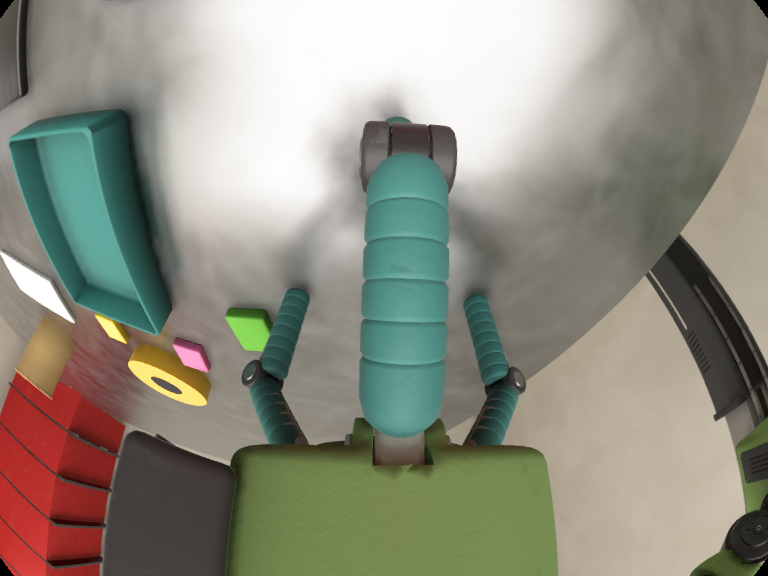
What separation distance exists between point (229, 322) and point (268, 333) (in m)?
0.026

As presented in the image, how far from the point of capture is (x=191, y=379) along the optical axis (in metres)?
0.221

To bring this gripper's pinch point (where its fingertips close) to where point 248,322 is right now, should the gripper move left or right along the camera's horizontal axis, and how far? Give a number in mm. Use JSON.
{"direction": "left", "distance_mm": 83}

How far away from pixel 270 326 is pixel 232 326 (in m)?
0.025

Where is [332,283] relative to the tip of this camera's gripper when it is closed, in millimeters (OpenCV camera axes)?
(-29, 13, 13)

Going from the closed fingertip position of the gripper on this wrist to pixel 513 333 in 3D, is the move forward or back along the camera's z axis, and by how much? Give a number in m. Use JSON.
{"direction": "forward", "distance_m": 0.044}

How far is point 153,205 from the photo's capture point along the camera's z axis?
104 millimetres

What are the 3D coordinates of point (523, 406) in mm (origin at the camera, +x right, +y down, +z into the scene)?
(1004, 853, 1743)

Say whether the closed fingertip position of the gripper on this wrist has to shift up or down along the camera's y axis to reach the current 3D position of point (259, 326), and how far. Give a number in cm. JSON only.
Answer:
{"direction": "down", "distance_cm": 3.8}

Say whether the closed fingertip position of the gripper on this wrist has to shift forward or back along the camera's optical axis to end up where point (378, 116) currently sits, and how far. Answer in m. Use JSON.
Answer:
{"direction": "back", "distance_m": 0.046}

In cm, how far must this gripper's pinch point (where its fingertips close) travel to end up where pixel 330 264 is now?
2.9

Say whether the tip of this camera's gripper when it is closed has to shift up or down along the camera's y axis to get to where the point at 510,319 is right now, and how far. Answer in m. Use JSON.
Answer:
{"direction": "down", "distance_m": 0.035}

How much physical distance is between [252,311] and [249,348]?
0.121 ft

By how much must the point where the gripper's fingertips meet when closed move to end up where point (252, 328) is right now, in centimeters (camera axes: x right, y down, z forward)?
(-8.3, 4.0, 2.8)

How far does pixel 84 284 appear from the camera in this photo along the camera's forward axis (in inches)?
5.29

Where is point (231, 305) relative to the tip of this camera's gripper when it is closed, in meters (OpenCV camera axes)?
(-0.097, 0.026, 0.027)

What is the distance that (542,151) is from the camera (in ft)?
0.292

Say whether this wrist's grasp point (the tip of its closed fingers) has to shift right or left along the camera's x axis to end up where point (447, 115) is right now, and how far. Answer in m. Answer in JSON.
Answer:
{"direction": "right", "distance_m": 0.019}

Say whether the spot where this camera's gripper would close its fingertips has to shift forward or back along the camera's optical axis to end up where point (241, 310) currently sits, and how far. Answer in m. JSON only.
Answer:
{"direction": "forward", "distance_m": 0.026}

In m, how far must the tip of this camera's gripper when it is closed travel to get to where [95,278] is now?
0.226
